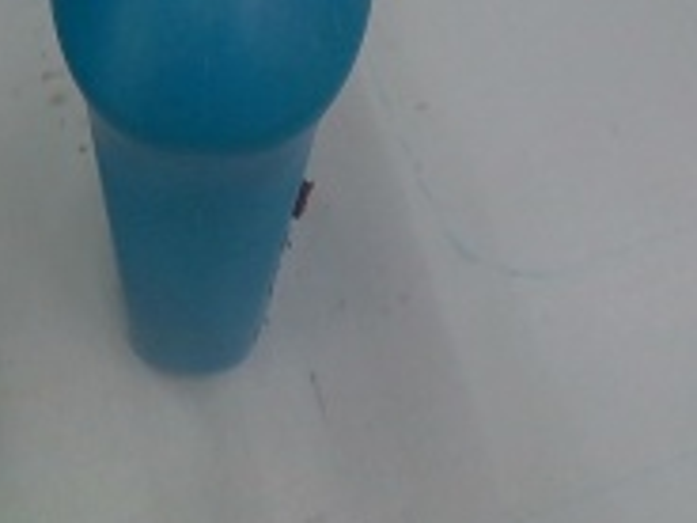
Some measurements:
pixel (285, 411) further from lens than pixel (229, 312)
Answer yes or no. -> Yes
pixel (267, 43) further from lens than pixel (445, 172)
Answer yes or no. -> No
pixel (145, 17) further from lens than pixel (433, 270)
Answer yes or no. -> No
Length of the straight line joining pixel (445, 172) and pixel (145, 17)? -> 0.202 m
In this picture, how far from the camera is pixel (157, 517)? -> 0.244 m
